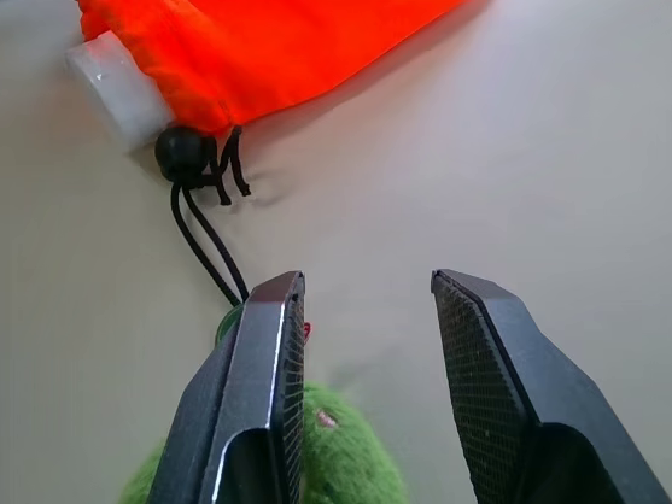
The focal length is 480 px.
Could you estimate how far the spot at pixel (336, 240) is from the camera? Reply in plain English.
The image puts the spot at pixel (336, 240) at a depth of 15.4 centimetres.

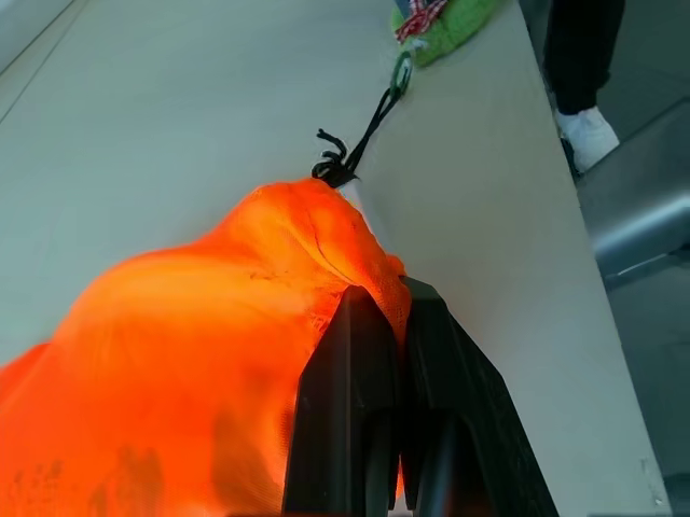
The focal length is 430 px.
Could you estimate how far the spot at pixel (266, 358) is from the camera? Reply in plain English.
The image puts the spot at pixel (266, 358) at a depth of 11.5 centimetres.

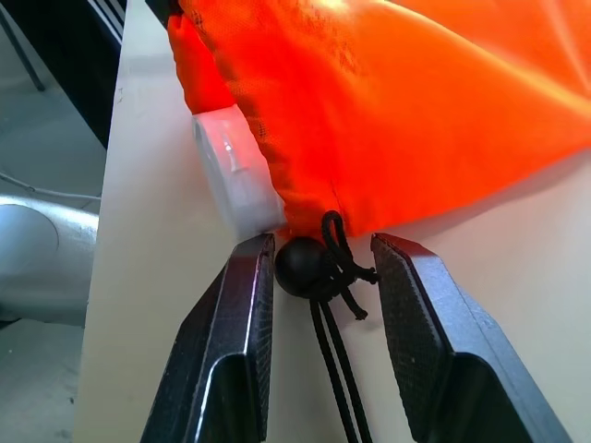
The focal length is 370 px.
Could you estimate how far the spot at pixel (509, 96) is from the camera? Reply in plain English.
The image puts the spot at pixel (509, 96) at a depth of 12.2 centimetres.

